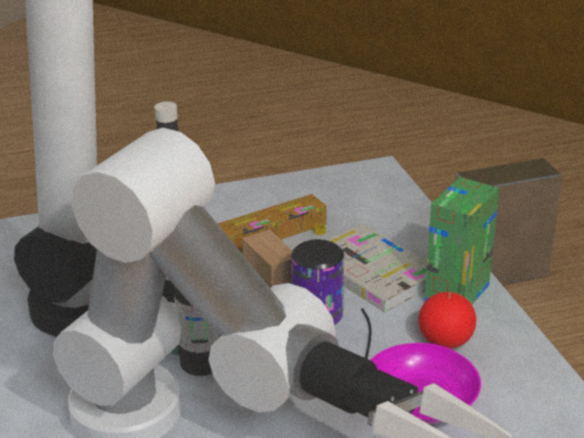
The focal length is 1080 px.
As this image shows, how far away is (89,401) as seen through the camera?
1316 millimetres

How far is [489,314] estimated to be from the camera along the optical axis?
156.3 centimetres

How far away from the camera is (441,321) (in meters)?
1.45

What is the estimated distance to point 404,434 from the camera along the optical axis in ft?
3.65

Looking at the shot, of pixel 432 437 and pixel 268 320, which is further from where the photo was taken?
pixel 268 320

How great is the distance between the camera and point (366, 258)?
1.65 m

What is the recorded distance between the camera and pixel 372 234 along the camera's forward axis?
171.1 centimetres

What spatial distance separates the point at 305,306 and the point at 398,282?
34.7 cm

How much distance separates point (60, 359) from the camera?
1306 millimetres

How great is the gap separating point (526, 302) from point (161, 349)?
1.73 metres

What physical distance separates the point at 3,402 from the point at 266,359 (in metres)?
0.40

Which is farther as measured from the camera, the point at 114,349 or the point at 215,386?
the point at 215,386

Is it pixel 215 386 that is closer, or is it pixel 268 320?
pixel 268 320

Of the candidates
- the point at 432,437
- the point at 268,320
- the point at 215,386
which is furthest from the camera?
the point at 215,386

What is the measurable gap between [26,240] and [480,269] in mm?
644

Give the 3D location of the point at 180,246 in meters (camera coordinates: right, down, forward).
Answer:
(-0.121, 0.030, 1.173)

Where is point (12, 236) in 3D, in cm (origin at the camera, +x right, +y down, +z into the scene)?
(-45.4, 2.9, 175.6)

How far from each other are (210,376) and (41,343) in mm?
252

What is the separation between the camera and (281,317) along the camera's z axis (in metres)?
1.25

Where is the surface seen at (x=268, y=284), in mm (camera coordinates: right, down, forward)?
(-34, 96, 1585)

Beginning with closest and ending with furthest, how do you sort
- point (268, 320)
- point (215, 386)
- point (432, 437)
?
point (432, 437), point (268, 320), point (215, 386)

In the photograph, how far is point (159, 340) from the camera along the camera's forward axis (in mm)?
1314

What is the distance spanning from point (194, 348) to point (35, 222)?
501 mm
